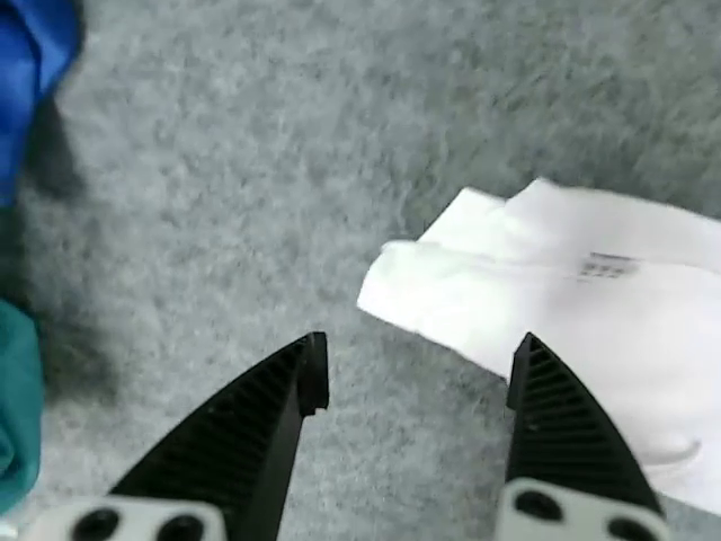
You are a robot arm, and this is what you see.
Operator: Estimate how far the point at (87, 62) lies from the point at (300, 452) in the physical scene. Give it in cm. Use a full sentence.
Robot: The point at (87, 62) lies at a distance from the point at (300, 452) of about 15.5 cm.
Operator: Along the camera's depth axis, how much farther is the point at (566, 239) than the point at (489, 55)? Give it in cm. Use a full sentence.
Robot: How much farther the point at (566, 239) is than the point at (489, 55) from the camera: 2.3 cm.
Operator: Measure the straight-line distance from the point at (215, 286) to the point at (124, 502). Give it in cm. Reply in plain English.
Robot: Straight-line distance, the point at (215, 286) to the point at (124, 502): 9.5 cm.
Operator: Can you see whether the point at (300, 452) or the point at (124, 502) is farther from the camera? Use a full sentence.
Robot: Of the point at (300, 452) and the point at (124, 502), the more remote from the camera is the point at (300, 452).
